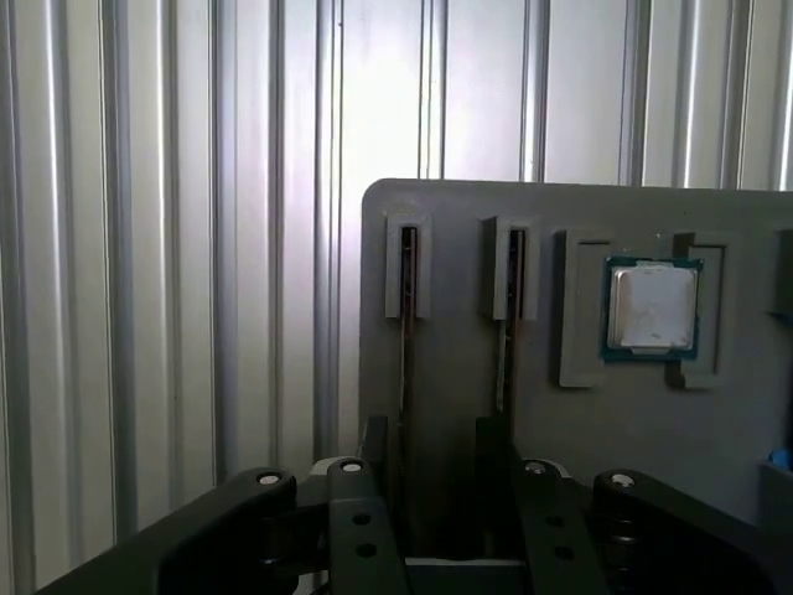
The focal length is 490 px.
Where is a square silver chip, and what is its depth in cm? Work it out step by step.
Position in the image: (653, 294)
Endpoints: (650, 352), (655, 261)
Size in the image = sqrt((655 - 650)^2 + (352 - 261)^2) = 91 px
Real size ≈ 3.2 cm
Depth = focal length * real size / size in the image = 490 * 3.2 / 91 = 17.2 cm
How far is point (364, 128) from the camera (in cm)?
18.3
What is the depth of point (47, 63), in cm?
17.8
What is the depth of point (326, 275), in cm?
18.7
